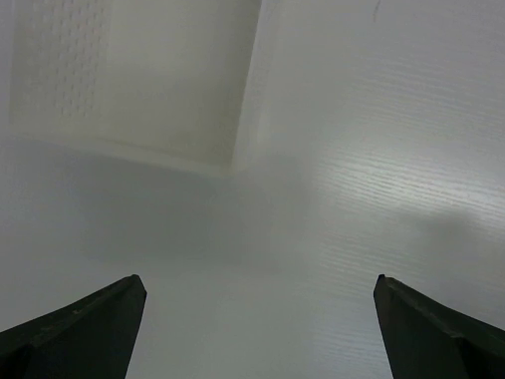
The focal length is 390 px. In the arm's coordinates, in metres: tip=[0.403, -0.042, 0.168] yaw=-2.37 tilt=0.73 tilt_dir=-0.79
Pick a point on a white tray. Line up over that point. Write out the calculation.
White tray: pixel (141, 79)
Where the gripper would land: (266, 231)
Gap right in the image ≈ -0.090 m
Gap up in the image ≈ 0.114 m
Image right, in the arm's axes = (cos(yaw), sin(yaw)) = (cos(-2.37), sin(-2.37)) = (-0.717, -0.697)
Image up, in the arm's axes = (-sin(yaw), cos(yaw)) = (0.697, -0.717)
Move = gap right · image right + gap up · image up = -0.090 · (-0.717, -0.697) + 0.114 · (0.697, -0.717) = (0.144, -0.019) m
Target = tip + move = (0.403, -0.042) + (0.144, -0.019) = (0.547, -0.061) m
Length of the move = √(0.144² + (-0.019)²) = 0.145 m
Lined up to begin with (within 0.02 m)? 0.145 ≥ 0.02, so no
